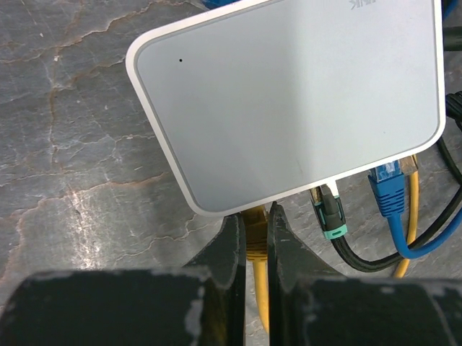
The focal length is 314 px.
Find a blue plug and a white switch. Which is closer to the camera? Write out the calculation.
Blue plug: pixel (388, 188), depth ≈ 13.5 cm
White switch: pixel (286, 94), depth ≈ 10.3 cm
Comparison: 10.3 < 13.5
Closer to the camera: white switch
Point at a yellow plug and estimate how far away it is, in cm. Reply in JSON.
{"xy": [256, 229], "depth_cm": 11.2}
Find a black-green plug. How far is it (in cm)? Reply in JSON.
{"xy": [329, 211], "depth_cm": 13.7}
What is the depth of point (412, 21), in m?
0.098
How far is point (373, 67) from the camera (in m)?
0.102
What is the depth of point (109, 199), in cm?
18.8
